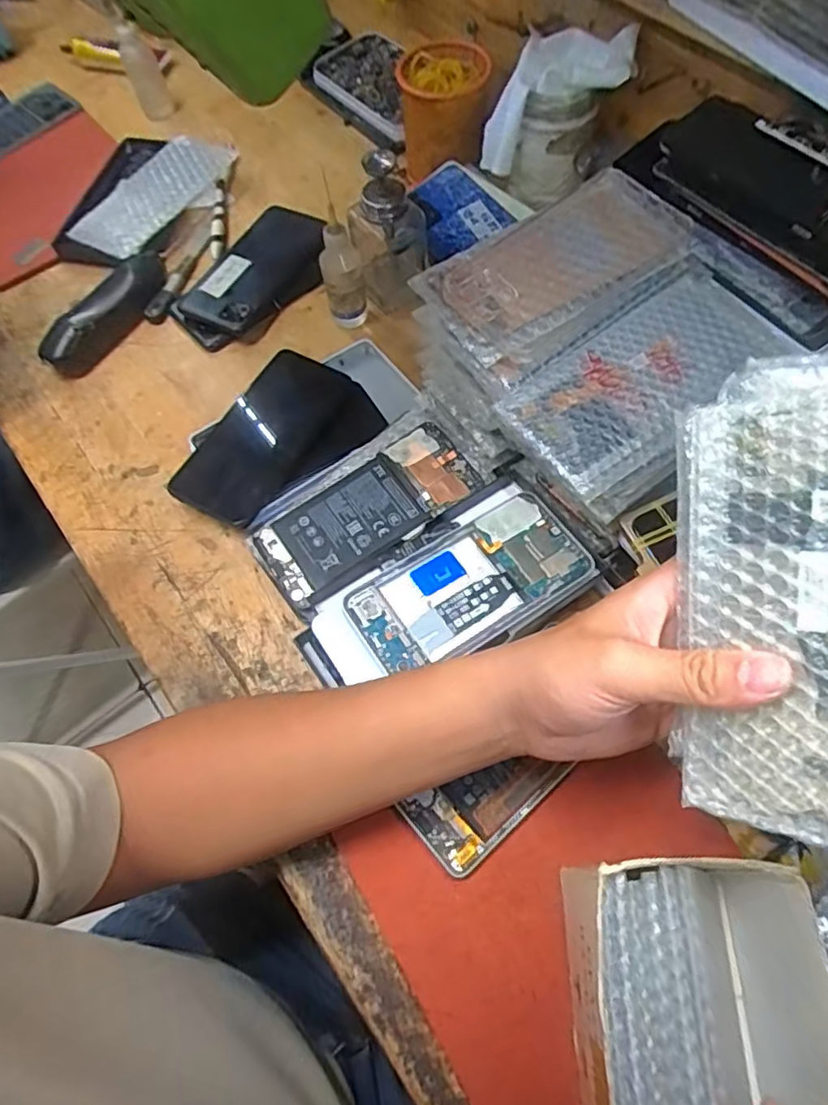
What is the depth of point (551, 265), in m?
0.408
